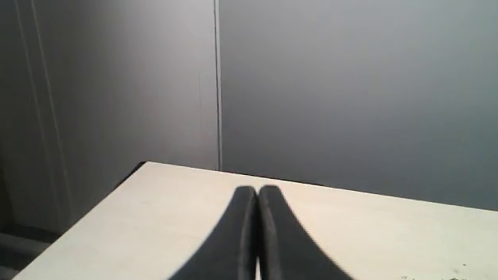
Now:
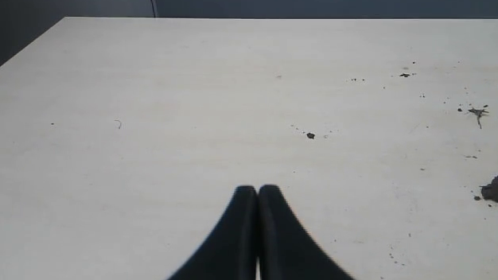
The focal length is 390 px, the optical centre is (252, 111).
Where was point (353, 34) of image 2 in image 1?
[404, 218]
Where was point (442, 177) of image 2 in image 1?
out of view
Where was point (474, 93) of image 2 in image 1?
out of view
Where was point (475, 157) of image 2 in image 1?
out of view
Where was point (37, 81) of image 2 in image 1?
[117, 234]
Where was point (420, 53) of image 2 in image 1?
[471, 253]
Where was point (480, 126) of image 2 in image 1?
out of view
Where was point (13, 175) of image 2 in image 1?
out of view
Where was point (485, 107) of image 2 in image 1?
out of view
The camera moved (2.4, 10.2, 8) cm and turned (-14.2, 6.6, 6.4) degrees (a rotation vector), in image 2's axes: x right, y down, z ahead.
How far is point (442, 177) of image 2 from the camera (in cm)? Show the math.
In image 1: out of view, so can't triangulate
Estimated depth ≈ 35.1 cm
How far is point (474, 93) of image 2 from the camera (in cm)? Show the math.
In image 1: out of view, so can't triangulate
Estimated depth ≈ 46.0 cm
